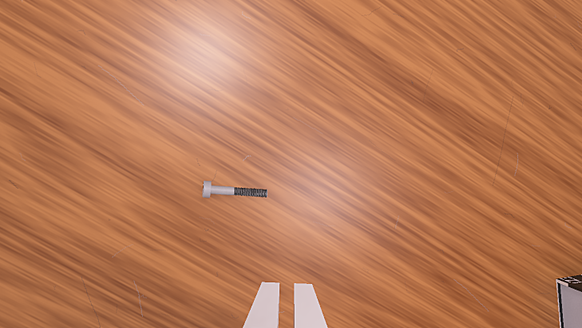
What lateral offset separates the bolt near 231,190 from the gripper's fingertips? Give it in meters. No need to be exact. That's 0.03 m to the left.
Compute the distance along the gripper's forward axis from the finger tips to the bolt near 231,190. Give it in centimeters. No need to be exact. That'd be 12 cm.
